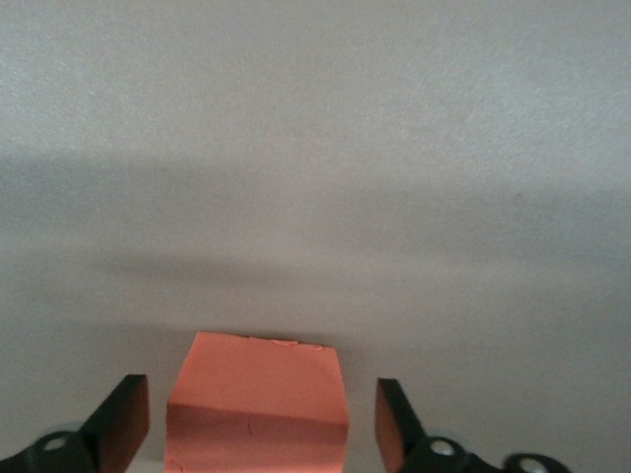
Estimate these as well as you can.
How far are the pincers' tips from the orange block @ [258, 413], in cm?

roughly 2.4 centimetres

